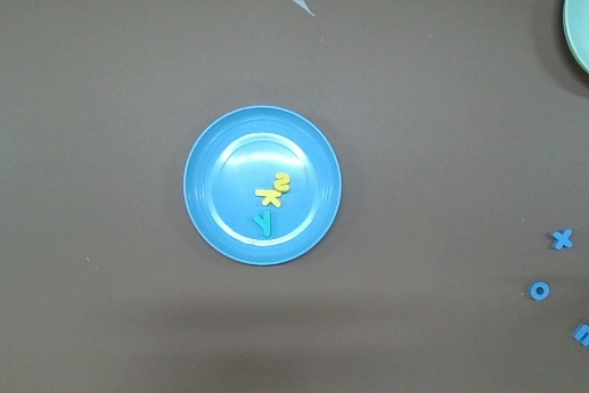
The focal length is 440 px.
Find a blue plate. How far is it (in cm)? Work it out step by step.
Pixel: (261, 171)
Edges: (183, 185), (341, 185)
Size in the image = 341 - 183 = 158 px
Actual size: about 19.7 cm
Distance = focal length * actual size / size in the image = 440 * 19.7 / 158 = 54.9 cm
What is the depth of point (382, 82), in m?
0.564
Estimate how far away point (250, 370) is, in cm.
60.2
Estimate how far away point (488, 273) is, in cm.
59.2
